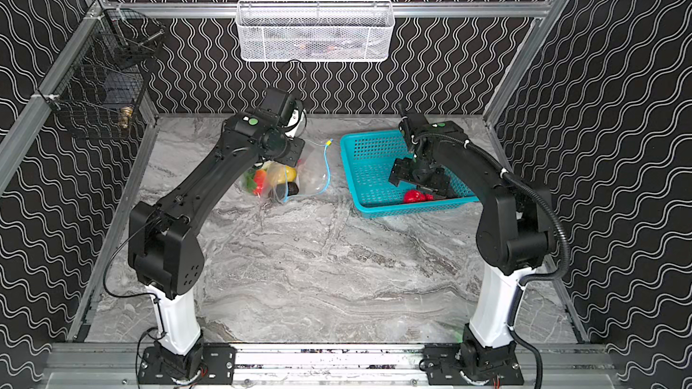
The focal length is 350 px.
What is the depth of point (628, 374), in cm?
72.6
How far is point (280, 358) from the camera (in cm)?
77.7
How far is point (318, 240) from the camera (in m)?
0.95
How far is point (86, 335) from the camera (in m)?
0.80
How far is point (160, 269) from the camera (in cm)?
49.5
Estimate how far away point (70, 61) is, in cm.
79.0
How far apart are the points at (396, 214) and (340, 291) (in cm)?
25.9
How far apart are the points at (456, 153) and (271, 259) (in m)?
0.52
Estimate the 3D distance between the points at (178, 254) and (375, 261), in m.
0.58
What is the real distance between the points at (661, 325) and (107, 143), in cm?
131.1
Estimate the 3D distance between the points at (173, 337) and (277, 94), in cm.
46.3
